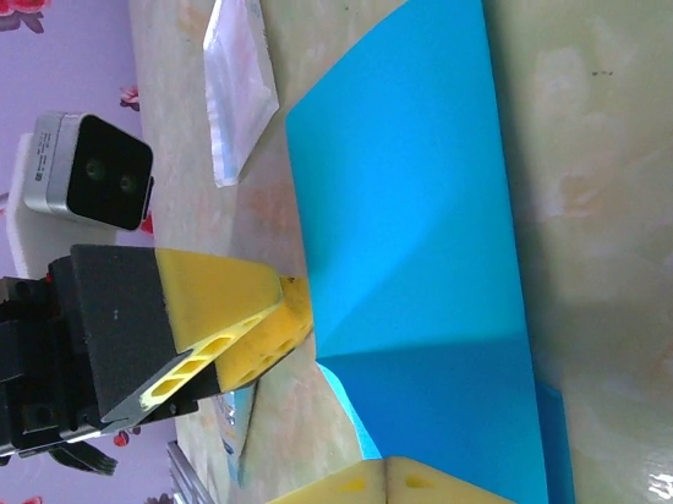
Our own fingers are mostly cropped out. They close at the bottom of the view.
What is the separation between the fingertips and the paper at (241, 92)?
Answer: Roughly 23.3 cm
